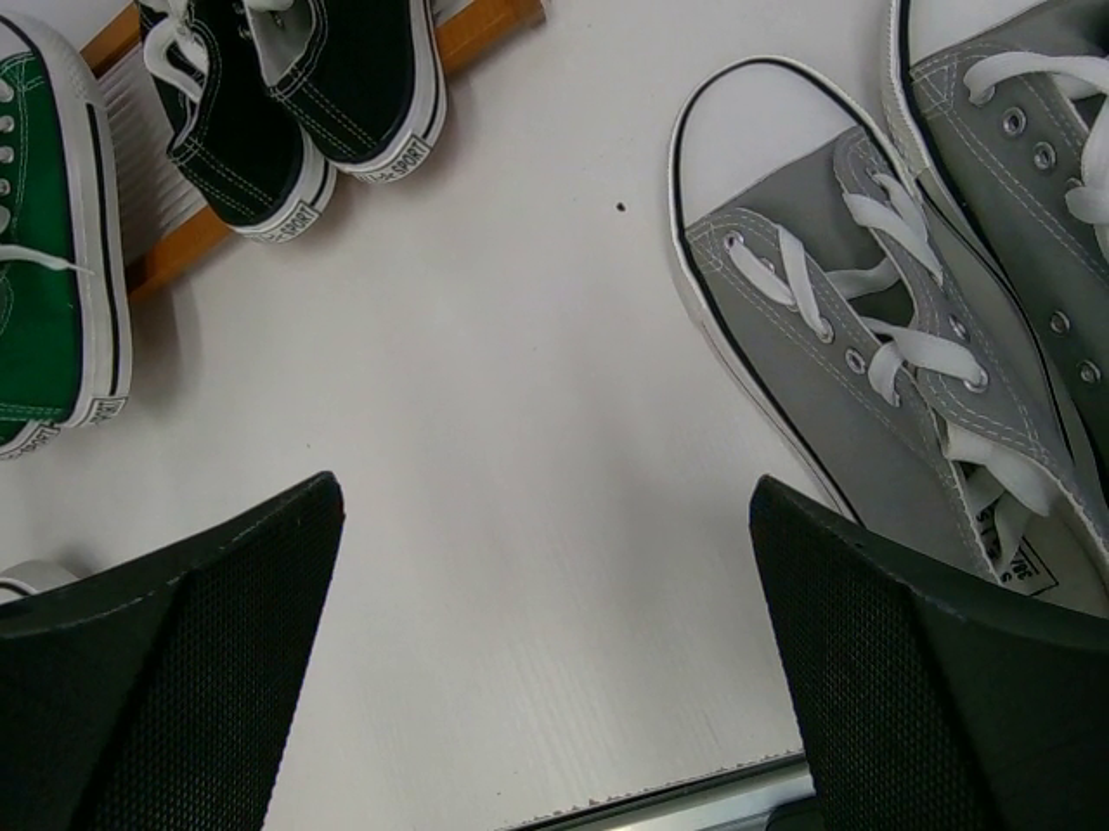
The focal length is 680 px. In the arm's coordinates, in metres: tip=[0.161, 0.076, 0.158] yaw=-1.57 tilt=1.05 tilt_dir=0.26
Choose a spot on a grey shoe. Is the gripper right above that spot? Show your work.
Grey shoe: at (815, 281)
Going straight down, the gripper lands at: (693, 496)
Gap right in the image ≈ 0.054 m
Gap up in the image ≈ 0.071 m
Image right, in the arm's axes = (cos(yaw), sin(yaw)) = (cos(-1.57), sin(-1.57)) = (0.001, -1.000)
Image up, in the arm's axes = (-sin(yaw), cos(yaw)) = (1.000, 0.001)
Move = gap right × image right + gap up × image up = 0.054 × (0.001, -1.000) + 0.071 × (1.000, 0.001) = (0.071, -0.054) m
New position = tip + move = (0.161, 0.076) + (0.071, -0.054) = (0.232, 0.022) m
Length of the move = √(0.071² + (-0.054)²) = 0.089 m
Lined up (within 0.02 m)? 0.089 ≥ 0.02, so no
